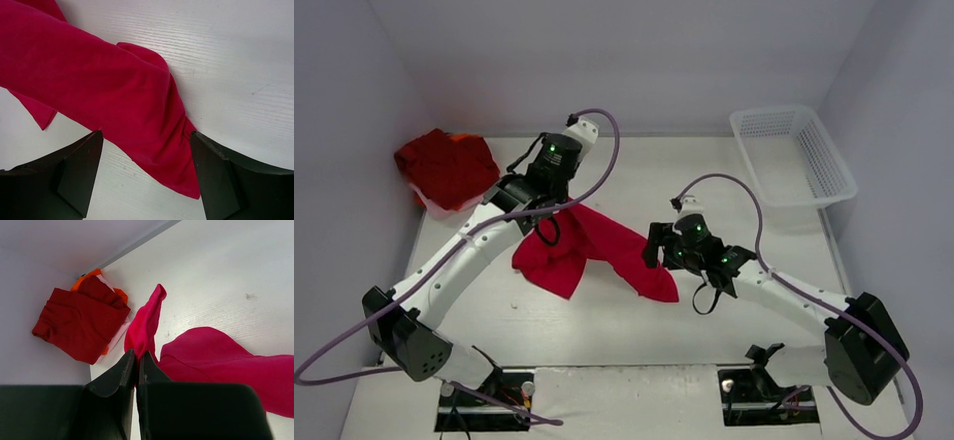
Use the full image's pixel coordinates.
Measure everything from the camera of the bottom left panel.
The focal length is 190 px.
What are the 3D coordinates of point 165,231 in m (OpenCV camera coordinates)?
(0.050, -0.271, 0.508)

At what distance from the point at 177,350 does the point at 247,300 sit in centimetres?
17.7

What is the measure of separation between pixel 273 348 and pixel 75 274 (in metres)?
0.647

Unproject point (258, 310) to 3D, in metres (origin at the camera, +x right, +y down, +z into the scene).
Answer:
(0.218, -0.038, 0.364)

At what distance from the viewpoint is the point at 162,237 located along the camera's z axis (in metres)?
0.510

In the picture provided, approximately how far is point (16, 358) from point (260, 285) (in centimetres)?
57.6

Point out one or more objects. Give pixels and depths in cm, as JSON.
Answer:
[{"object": "folded darker red t-shirt", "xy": [80, 322], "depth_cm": 48.4}, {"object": "pinched cloth", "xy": [145, 322], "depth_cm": 14.6}]

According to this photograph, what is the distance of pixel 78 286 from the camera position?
1.728ft

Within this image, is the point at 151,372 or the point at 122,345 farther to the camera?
the point at 122,345

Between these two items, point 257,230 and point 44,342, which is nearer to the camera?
point 257,230

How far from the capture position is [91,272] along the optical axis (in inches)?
24.08

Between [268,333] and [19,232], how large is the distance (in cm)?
63.0

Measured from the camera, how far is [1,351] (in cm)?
42.8

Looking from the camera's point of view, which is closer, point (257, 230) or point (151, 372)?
point (151, 372)

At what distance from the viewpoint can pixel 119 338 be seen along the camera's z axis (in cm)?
53.6

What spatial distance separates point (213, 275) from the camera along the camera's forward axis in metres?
0.421

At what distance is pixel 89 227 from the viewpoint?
0.500 metres

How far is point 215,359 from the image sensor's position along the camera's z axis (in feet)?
1.202
